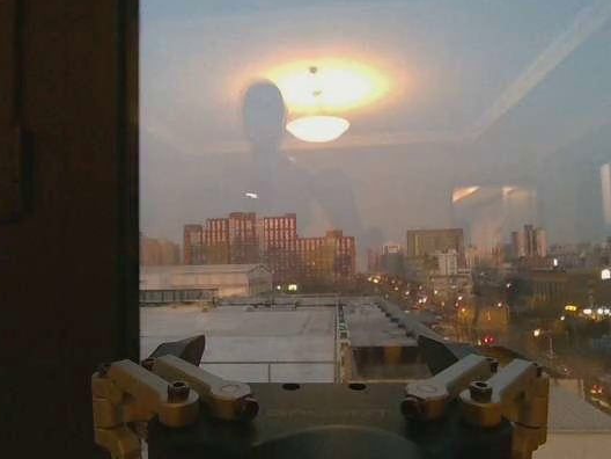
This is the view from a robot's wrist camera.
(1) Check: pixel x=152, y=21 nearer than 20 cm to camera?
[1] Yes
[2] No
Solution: [2]
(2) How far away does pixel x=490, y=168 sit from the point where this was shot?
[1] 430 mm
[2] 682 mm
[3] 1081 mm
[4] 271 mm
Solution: [1]
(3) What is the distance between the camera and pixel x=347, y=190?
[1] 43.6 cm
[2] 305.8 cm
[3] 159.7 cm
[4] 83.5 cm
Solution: [1]
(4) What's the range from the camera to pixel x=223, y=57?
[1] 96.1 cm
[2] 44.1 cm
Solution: [2]
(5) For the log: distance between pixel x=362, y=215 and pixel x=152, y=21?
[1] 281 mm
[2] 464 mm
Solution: [1]
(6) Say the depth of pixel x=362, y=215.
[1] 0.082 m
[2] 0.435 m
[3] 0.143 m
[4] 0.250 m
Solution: [2]
